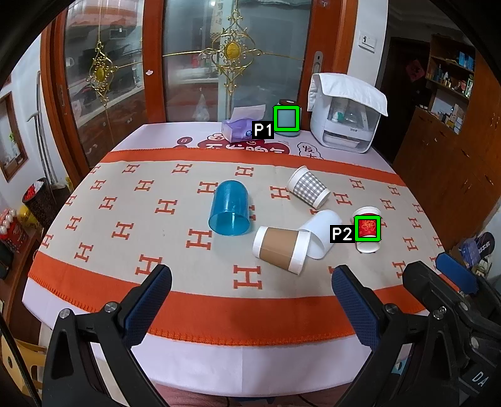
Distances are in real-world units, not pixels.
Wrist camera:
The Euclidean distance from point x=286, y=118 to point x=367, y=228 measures 51.6 centimetres.
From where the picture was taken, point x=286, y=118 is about 65.9 centimetres away.
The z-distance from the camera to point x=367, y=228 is 33.2 centimetres.
